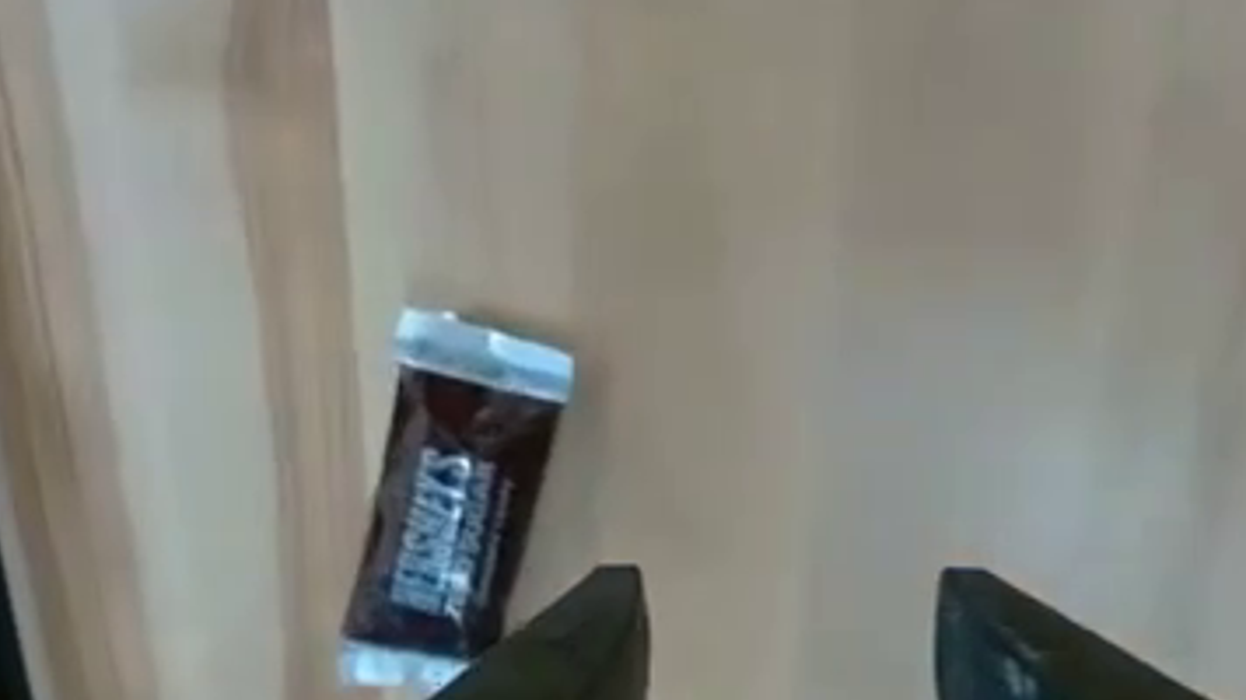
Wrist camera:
1. how far away is the single brown candy from the camera in this shot
Give it in cm. Return JSON.
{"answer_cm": 21.0}
2. Before the grasp: does the single brown candy fit within a 4 cm grip aperture? Return JSON.
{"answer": true}
